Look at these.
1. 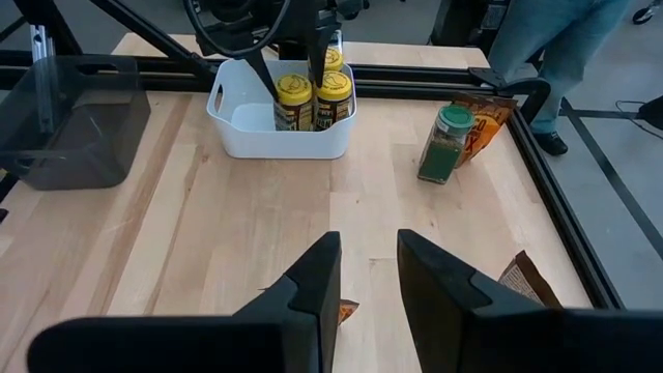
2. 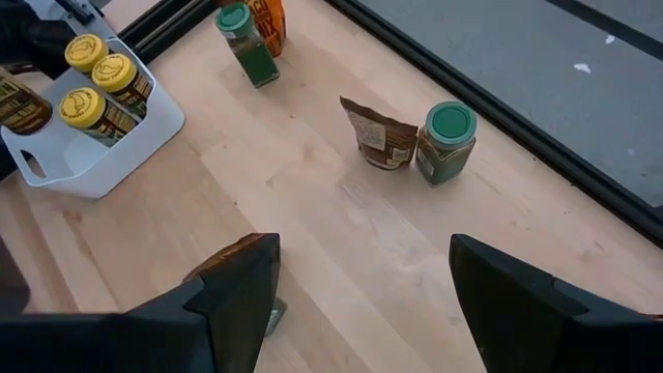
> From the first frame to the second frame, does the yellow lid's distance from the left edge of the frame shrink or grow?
shrink
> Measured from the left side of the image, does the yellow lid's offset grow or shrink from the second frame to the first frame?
grow
